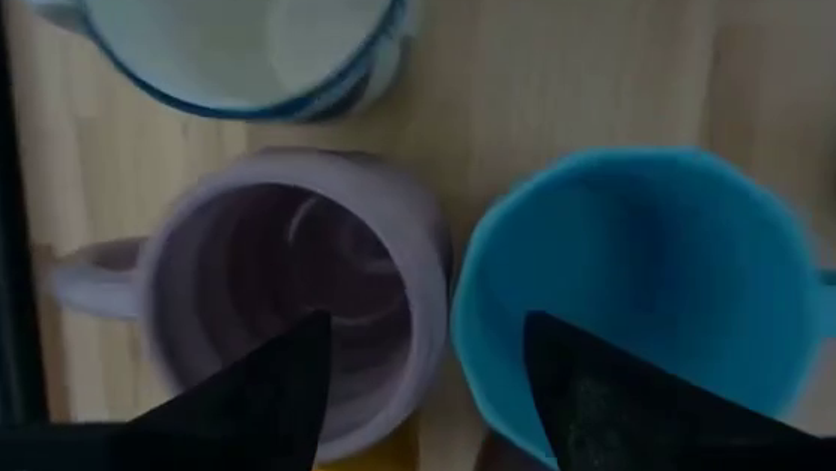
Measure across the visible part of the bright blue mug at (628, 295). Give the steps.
Actual span ≈ 8.6 cm
Opposite edges: (453, 336), (809, 254)
Span in pixels = √((809 − 453)² + (336 − 254)²) = 365 px
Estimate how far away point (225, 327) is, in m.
0.141
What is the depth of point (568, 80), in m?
0.199
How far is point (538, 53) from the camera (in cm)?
19.9
